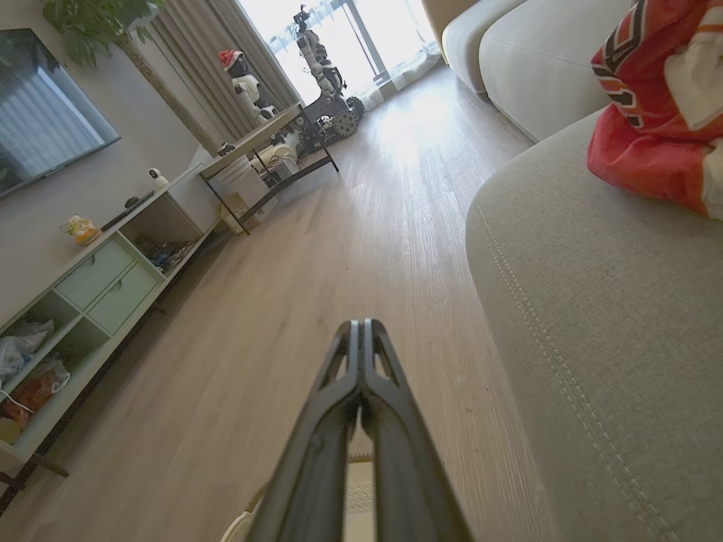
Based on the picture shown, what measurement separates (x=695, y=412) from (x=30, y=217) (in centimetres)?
240.0

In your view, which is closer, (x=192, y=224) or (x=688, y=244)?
(x=688, y=244)

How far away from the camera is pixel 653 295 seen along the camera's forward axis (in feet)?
0.72

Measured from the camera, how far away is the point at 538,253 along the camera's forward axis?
318 mm

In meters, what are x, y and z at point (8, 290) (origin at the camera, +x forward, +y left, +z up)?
(1.568, 1.529, -0.083)

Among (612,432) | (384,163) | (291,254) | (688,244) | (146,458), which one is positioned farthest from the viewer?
(384,163)

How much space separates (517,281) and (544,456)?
13.6cm

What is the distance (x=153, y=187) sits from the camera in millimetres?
2522

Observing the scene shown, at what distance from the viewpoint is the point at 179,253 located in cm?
215.7

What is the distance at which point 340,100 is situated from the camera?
10.473 ft

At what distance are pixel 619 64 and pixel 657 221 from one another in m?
0.11

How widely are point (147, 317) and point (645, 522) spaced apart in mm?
2444

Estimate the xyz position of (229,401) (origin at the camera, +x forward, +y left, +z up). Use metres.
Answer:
(1.051, 0.372, -0.368)

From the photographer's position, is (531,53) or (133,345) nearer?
(531,53)

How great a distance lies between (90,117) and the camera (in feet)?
7.36

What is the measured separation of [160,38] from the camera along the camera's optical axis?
129.03 inches

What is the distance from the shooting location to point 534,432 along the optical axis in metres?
0.25

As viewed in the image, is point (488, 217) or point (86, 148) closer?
point (488, 217)

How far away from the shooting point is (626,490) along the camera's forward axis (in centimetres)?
17.7

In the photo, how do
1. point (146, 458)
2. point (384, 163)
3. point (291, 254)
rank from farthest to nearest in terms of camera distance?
1. point (384, 163)
2. point (291, 254)
3. point (146, 458)

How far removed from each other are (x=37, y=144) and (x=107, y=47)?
1.10 metres

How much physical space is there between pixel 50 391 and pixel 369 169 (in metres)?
1.73

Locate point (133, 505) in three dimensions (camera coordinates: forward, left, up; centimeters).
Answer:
(92.5, 57.5, -59.3)
